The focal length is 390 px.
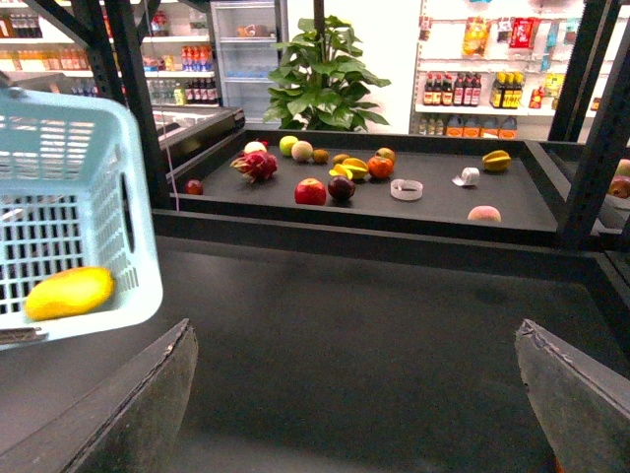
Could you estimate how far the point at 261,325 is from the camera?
0.737 m

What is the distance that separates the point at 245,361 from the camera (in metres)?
0.665

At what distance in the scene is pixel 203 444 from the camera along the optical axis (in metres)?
0.538

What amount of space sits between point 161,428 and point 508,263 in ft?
2.902

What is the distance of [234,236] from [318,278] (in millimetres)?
253

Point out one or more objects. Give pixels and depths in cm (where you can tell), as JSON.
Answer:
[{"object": "dragon fruit", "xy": [253, 165], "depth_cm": 131.1}, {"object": "raised back shelf", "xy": [433, 212]}, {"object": "starfruit", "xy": [494, 159], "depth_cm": 137.0}, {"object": "red apple", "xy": [310, 190], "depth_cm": 114.9}, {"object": "basket", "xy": [90, 127], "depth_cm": 45.1}, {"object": "orange fruit", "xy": [380, 165], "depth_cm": 133.3}]

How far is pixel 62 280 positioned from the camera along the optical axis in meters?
0.488

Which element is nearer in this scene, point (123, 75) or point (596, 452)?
point (596, 452)

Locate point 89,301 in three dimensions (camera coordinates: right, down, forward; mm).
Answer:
(-286, 75, 491)

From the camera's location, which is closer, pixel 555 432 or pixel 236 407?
pixel 555 432

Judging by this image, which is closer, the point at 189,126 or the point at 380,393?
the point at 380,393

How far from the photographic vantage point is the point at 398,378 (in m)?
0.630

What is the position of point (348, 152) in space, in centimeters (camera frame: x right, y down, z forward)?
(13.4, -35.9, 158.0)

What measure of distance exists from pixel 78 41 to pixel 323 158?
85.1 cm

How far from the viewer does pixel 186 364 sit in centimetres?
9.1

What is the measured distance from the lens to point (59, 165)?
0.511 metres

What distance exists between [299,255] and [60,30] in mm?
683

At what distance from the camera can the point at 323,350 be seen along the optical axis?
68.5cm
